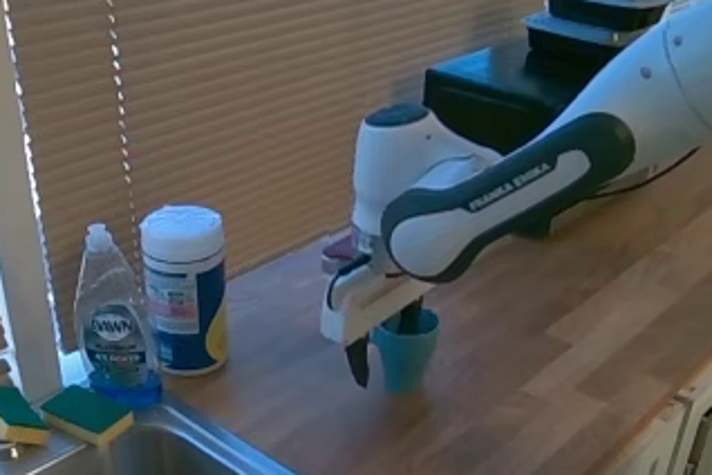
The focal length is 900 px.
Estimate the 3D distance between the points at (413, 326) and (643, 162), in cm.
42.2
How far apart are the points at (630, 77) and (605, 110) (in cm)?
3.3
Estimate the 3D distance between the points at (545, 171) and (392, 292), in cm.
30.9
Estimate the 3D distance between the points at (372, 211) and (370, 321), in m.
0.138
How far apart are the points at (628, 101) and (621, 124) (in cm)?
1.9
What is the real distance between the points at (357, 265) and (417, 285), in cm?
12.0
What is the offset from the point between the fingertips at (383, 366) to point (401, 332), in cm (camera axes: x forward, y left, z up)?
0.7, -2.4, 4.3
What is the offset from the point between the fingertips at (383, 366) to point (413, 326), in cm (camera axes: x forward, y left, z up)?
-1.1, -3.5, 5.2
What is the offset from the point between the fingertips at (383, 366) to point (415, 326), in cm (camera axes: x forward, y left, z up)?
-0.7, -3.9, 5.2
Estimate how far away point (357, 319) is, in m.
1.030
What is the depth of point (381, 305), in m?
1.055
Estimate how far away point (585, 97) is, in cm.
77.5
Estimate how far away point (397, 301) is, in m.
1.076
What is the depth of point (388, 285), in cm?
105.3
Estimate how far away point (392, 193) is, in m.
0.958
